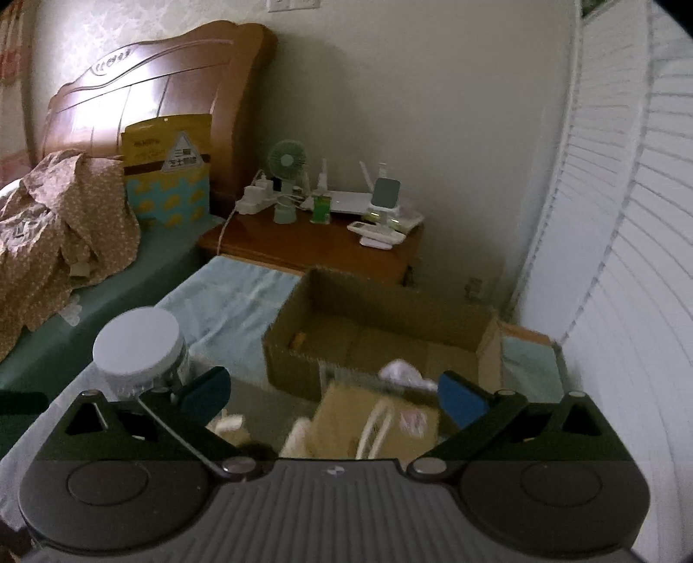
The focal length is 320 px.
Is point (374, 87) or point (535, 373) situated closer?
point (535, 373)

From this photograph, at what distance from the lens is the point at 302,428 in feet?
0.797

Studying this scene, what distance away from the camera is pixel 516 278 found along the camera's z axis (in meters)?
0.867

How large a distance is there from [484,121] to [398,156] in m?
0.271

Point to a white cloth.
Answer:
[404, 373]

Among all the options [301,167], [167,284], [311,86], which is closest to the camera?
[167,284]

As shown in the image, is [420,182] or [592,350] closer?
[592,350]

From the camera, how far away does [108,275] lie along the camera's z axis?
60.3 cm

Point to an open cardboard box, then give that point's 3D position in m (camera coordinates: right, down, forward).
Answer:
[372,334], at (0.042, 0.043, 0.385)

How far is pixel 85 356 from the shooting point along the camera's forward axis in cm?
49.9

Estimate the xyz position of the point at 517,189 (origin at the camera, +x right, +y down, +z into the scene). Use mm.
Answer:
(504, -304, 761)

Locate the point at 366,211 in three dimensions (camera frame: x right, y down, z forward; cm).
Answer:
(7.6, -22.7, 82.0)

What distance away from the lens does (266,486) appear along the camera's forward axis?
53mm

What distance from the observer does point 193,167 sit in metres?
0.754

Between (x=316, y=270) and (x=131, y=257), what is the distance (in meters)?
0.540

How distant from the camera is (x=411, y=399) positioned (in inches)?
10.04

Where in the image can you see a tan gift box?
(380, 422)

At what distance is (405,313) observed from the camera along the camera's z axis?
1.223 feet

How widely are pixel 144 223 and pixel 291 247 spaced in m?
0.434

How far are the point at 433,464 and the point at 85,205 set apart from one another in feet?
2.896
